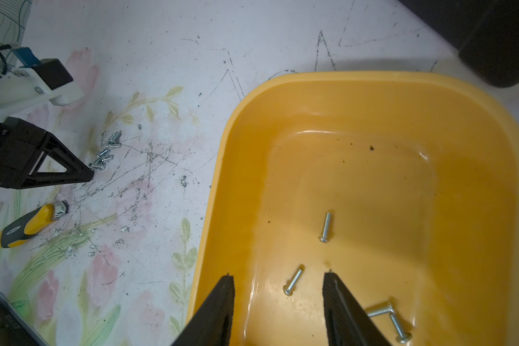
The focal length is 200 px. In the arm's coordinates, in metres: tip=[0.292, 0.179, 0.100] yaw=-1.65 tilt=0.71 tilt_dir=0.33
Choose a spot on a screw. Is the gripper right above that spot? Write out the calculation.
Screw: at (288, 288)
Spot straight below the gripper: (308, 251)
Gap right in the image ≈ -0.019 m
Gap up in the image ≈ -0.029 m
Image right, in the arm's axes = (cos(yaw), sin(yaw)) = (cos(-1.65), sin(-1.65)) = (-0.079, -0.997)
Image up, in the arm's axes = (-sin(yaw), cos(yaw)) = (0.997, -0.079)
Move = gap right × image right + gap up × image up = -0.019 × (-0.079, -0.997) + (-0.029) × (0.997, -0.079) = (-0.027, 0.021) m
Goal = tip + move = (0.292, 0.179) + (-0.027, 0.021) = (0.265, 0.200) m
Distance to move = √((-0.027)² + 0.021²) = 0.034 m
Lined up (within 0.02 m)? 0.034 ≥ 0.02, so no
